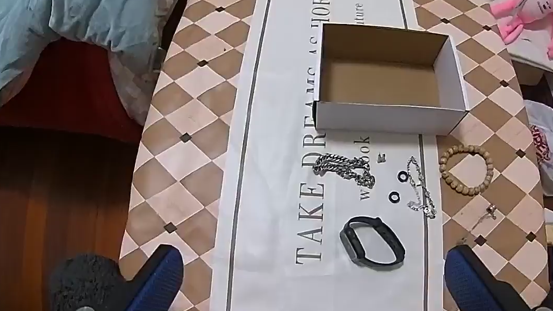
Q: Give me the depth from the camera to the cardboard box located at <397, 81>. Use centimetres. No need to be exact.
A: 43 cm
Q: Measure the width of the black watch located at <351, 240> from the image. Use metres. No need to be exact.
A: 0.06 m
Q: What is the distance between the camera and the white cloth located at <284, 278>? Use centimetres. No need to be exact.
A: 34 cm
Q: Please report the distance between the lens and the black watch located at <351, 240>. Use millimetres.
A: 349 mm
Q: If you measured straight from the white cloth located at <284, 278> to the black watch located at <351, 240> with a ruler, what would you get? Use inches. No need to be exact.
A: 3 in
